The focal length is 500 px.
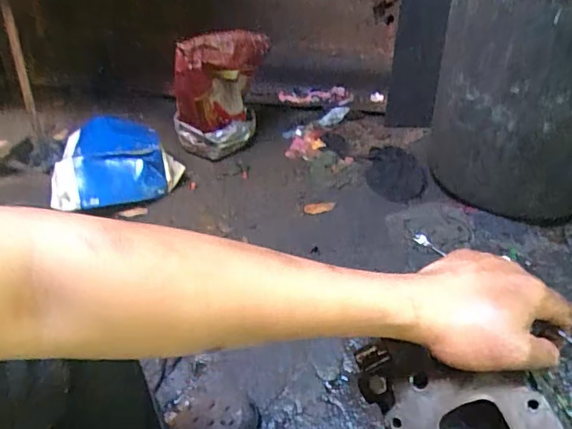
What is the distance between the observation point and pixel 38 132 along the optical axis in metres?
1.494

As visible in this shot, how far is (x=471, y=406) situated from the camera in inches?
13.86

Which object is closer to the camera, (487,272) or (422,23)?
(487,272)

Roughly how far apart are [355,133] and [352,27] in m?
0.345

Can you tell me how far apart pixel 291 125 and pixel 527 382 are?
1225mm

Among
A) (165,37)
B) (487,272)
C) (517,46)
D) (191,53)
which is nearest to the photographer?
(487,272)

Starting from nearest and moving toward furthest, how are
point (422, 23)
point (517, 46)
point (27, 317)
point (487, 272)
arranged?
1. point (27, 317)
2. point (487, 272)
3. point (517, 46)
4. point (422, 23)

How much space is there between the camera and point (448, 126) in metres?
1.137

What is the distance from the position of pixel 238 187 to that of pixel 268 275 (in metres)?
0.979

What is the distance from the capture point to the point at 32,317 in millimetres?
251

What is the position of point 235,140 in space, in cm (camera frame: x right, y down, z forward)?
(-13.7, -20.0, 133.5)

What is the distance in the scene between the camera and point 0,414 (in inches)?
14.77

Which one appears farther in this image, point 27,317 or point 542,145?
point 542,145

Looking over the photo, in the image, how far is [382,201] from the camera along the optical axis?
3.825 ft

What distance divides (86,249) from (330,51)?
1.430 m

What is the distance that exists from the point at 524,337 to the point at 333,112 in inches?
47.65

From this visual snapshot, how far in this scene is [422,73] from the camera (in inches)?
52.92

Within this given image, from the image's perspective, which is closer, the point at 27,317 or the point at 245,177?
the point at 27,317

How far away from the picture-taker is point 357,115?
1502 millimetres

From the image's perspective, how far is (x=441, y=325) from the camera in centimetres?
32.7

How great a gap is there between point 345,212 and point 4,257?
98.0cm

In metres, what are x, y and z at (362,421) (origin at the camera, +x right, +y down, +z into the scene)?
(0.122, 0.333, 0.798)

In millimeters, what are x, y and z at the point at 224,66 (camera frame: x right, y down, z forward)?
(-156, -368, 1240)
